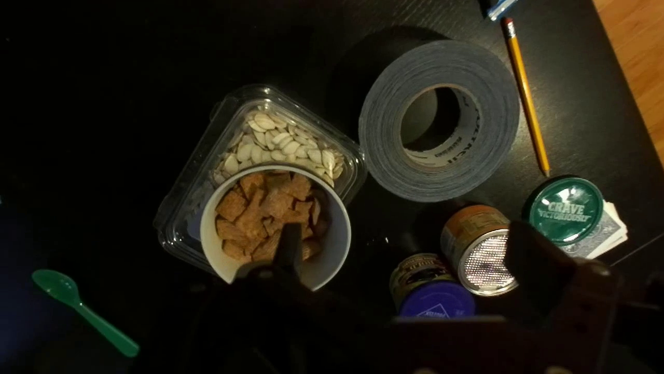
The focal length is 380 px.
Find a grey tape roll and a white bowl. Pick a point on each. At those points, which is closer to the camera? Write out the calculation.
Grey tape roll: at (434, 174), depth ≈ 37.9 cm
White bowl: at (321, 266), depth ≈ 31.7 cm
Compare the depths: 31.7 < 37.9
Closer to the camera: white bowl
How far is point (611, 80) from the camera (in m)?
0.406
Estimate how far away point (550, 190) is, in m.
0.446
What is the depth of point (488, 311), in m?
0.523
